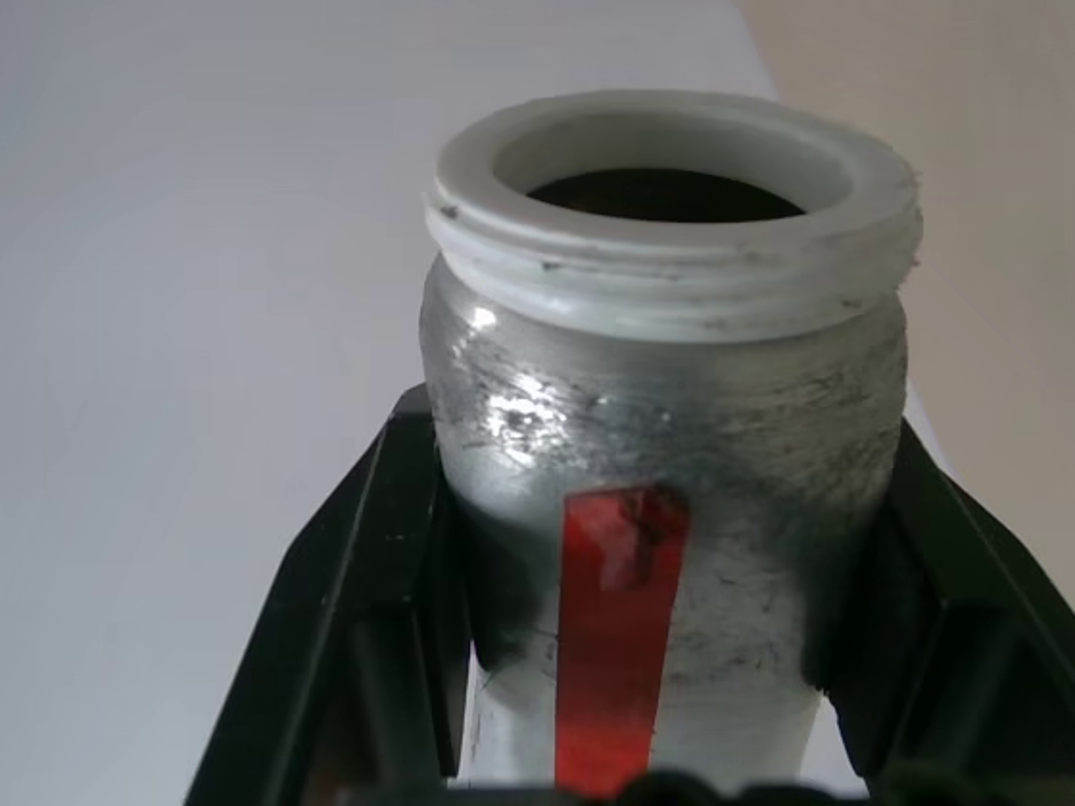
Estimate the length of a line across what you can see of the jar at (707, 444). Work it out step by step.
Real span ≈ 4.0 cm
Edge pixels: (436, 430), (896, 454)
Span in pixels = √((896 - 436)² + (454 - 430)²) = 461 px
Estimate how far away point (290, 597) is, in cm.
6.1
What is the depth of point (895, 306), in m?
0.063
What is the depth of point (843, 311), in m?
0.057
